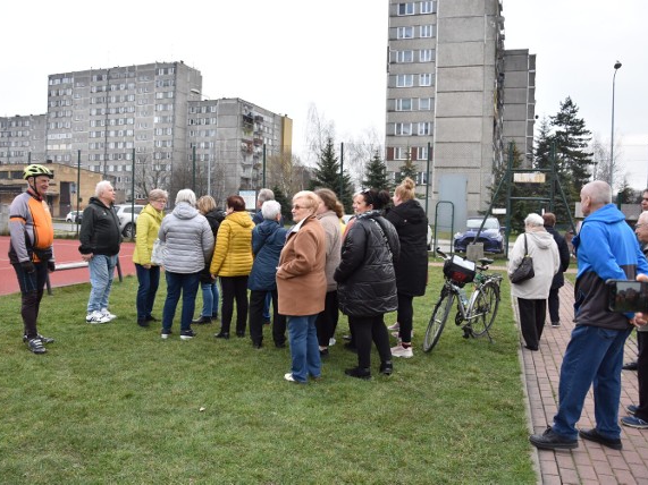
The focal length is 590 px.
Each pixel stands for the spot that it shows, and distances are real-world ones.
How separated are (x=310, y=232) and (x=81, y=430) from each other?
2.42 meters

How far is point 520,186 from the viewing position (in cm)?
3066

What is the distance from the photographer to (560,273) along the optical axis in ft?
27.5

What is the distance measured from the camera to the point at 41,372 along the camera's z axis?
18.1 ft

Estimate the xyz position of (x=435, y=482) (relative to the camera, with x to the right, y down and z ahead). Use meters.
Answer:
(0.66, 1.43, 3.51)

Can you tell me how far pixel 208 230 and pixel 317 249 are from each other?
7.44 feet

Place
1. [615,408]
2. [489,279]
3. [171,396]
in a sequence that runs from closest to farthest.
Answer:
[615,408] → [171,396] → [489,279]

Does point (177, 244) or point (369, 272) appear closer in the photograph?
point (369, 272)

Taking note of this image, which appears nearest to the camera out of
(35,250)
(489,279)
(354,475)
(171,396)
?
(354,475)

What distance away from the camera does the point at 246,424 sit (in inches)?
171

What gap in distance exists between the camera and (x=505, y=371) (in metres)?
6.08

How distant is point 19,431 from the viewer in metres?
4.08

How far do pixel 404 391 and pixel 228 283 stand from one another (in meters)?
2.71

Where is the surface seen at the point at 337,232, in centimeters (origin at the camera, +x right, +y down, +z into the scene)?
(14, -10, 604)

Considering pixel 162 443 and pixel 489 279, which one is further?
pixel 489 279

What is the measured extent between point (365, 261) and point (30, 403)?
3.03 metres

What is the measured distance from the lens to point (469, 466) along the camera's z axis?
12.3ft

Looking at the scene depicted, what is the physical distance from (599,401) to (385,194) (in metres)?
2.78

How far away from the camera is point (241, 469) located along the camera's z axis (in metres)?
3.58

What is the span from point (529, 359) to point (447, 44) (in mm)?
50581

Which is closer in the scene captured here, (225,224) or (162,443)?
(162,443)

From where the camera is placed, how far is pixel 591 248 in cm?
393

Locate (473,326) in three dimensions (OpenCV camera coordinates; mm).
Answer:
(1936, 1093, 7623)
